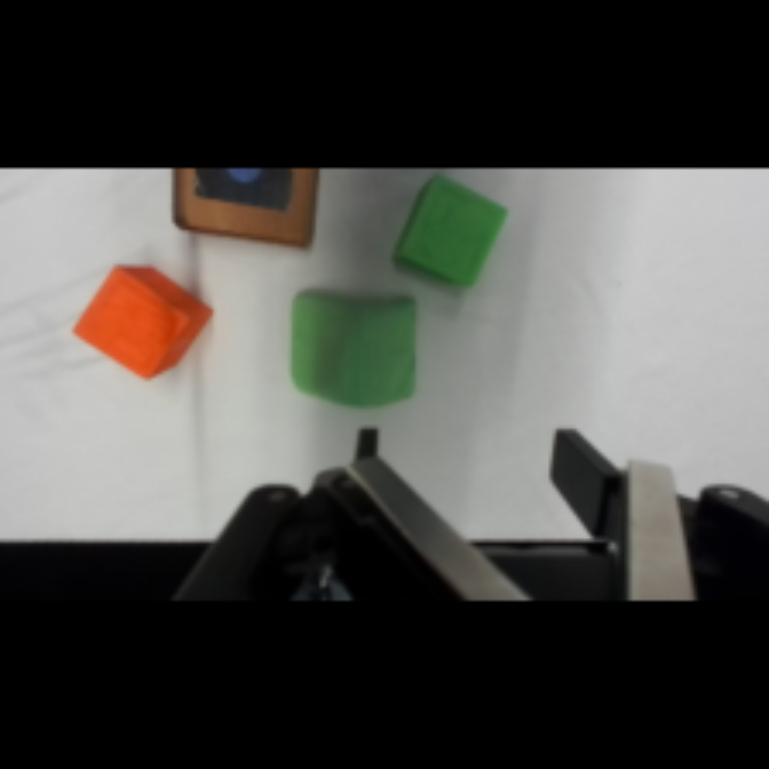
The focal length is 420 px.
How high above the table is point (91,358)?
About 0.0 centimetres
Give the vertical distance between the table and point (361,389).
About 3.8 centimetres
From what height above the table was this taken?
About 34.1 centimetres
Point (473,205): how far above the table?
About 5.2 centimetres
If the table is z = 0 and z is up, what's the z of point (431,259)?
About 5.2 centimetres
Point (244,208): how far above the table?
About 3.8 centimetres
